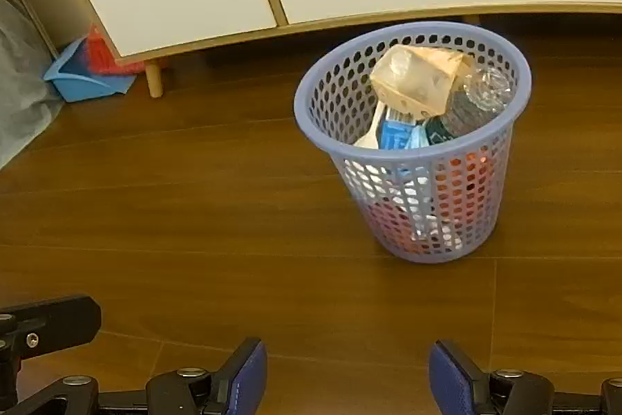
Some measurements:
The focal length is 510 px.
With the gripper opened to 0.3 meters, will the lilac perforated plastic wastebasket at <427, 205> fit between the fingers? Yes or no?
yes
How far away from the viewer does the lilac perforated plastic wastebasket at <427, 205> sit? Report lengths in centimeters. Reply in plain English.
From the viewpoint of this photo, the lilac perforated plastic wastebasket at <427, 205> is 46.6 centimeters away.
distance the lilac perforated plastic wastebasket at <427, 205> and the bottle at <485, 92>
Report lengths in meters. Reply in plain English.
Going straight from the lilac perforated plastic wastebasket at <427, 205> to the bottle at <485, 92> covers 0.118 meters.
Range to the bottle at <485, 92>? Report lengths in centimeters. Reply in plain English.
Measured from the camera, the bottle at <485, 92> is 45.3 centimeters away.
